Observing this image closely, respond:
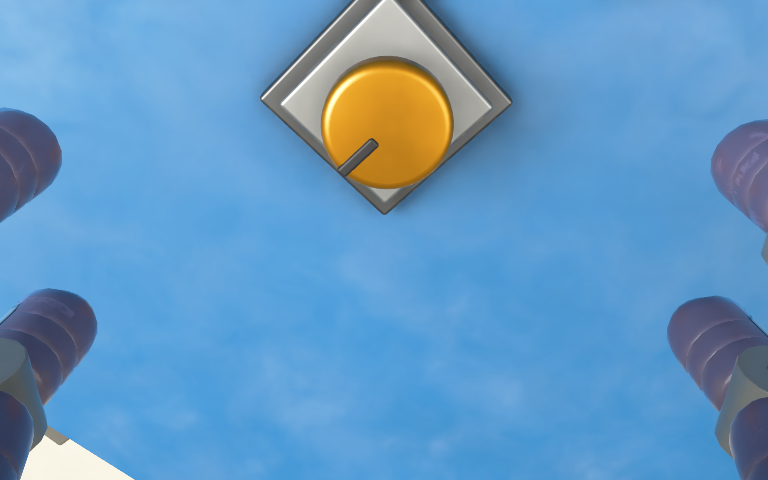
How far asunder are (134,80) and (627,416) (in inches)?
12.65

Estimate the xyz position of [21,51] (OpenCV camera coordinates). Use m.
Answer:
(-0.158, -0.082, 0.290)

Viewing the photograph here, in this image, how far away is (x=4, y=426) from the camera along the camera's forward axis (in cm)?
12.2

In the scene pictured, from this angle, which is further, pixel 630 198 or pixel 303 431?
pixel 303 431

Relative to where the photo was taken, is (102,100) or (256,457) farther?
(256,457)

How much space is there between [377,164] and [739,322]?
0.147 metres

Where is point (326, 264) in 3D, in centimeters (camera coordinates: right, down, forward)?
(-2.9, 1.3, 34.0)

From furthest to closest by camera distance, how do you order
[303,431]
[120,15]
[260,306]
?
[303,431], [260,306], [120,15]

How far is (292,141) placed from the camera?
309 mm

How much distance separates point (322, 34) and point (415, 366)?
18.7 cm

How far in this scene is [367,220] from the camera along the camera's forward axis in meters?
0.329

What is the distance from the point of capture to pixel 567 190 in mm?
321

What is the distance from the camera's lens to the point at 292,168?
31.6 centimetres

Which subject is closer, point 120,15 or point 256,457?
point 120,15

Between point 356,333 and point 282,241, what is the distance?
6.7 cm

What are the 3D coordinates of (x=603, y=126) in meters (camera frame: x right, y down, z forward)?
(0.101, -0.052, 0.307)

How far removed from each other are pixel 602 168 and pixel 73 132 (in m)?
0.248

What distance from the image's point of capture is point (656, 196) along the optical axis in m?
0.323

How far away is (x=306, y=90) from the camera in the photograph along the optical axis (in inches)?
11.03

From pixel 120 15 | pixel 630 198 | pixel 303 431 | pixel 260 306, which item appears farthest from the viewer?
pixel 303 431

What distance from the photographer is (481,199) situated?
0.324m

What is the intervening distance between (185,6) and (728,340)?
0.242m

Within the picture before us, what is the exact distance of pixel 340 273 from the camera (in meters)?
0.342
